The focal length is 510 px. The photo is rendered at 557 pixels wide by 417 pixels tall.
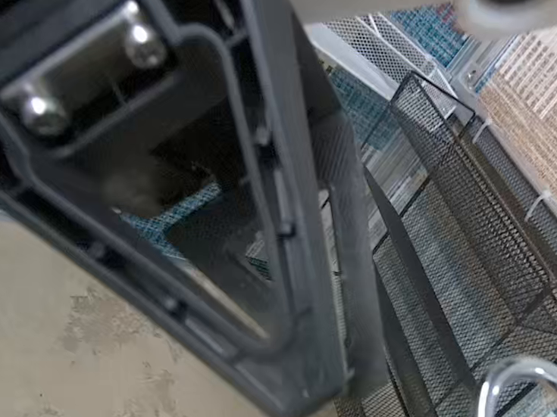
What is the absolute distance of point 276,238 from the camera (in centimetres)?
9.8

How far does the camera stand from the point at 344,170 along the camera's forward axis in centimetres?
15.9

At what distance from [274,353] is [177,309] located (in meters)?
0.02

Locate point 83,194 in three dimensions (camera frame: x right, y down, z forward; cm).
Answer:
(-3.4, -0.1, 11.1)

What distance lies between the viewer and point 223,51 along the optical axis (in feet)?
0.33

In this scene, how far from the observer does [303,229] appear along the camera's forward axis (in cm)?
9.7

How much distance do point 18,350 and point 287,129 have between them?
0.52 m

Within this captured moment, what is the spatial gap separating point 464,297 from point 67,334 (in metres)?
0.45

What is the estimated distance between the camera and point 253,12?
9.9 cm

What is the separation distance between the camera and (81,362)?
0.56m

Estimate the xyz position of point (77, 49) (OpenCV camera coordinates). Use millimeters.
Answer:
(-31, -23, 103)

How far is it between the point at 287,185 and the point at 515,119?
632 mm

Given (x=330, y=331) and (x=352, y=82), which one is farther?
(x=352, y=82)

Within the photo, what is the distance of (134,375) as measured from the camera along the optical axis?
0.58 m

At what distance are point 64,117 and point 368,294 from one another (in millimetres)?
81

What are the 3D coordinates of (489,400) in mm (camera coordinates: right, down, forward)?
(47, 41, 105)

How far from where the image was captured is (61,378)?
1.775 feet

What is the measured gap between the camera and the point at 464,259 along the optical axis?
644 millimetres

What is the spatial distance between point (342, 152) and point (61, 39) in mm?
80
